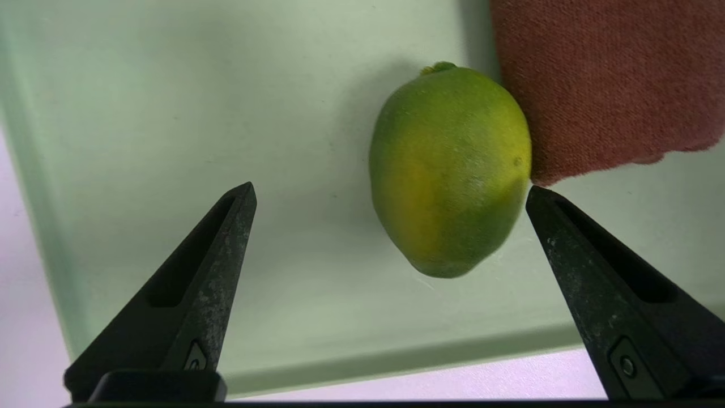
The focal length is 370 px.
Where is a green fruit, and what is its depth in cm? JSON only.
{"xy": [450, 170], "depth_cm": 12.5}
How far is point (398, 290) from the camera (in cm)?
19.6
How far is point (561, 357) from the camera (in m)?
0.198
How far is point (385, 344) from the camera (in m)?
0.200
